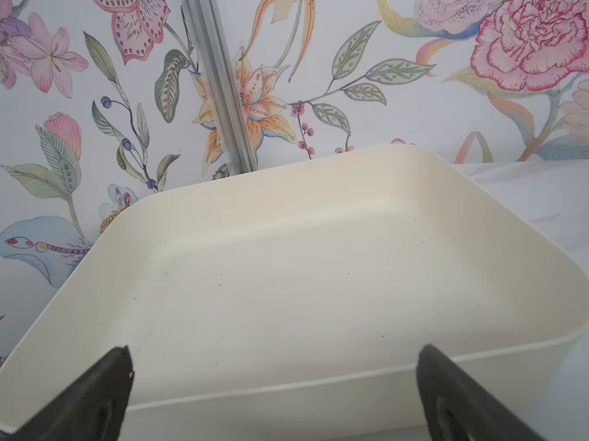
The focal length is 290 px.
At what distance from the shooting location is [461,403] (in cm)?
8.0

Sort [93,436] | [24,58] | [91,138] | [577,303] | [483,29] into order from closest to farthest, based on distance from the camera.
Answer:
[93,436], [577,303], [24,58], [91,138], [483,29]

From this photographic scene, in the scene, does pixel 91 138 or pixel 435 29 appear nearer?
pixel 91 138

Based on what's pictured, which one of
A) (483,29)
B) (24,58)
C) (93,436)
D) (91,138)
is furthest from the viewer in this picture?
(483,29)

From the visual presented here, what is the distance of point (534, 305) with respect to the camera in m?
0.212

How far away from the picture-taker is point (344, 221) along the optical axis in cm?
36.8

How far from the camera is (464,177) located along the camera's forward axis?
0.870ft

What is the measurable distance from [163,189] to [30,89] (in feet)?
0.577

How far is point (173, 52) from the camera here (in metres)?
0.391

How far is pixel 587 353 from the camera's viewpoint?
214 mm

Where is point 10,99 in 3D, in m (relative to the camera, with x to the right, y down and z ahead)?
(-0.242, -0.096, 0.225)

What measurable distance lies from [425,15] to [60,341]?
51.1 cm

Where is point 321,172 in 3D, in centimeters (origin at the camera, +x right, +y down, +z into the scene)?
(3.1, -5.7, 36.1)

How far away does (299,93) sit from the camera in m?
0.469

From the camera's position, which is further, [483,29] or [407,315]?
[483,29]

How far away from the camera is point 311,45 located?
0.426 meters

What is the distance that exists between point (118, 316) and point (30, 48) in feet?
0.814

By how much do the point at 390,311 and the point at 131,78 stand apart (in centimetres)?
37.0

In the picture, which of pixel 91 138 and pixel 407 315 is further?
pixel 91 138

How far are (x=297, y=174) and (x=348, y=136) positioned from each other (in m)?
0.173

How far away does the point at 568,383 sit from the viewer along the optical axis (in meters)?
0.202

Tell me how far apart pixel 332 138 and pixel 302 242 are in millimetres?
222

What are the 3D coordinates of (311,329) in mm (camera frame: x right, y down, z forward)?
(13, 86, 257)
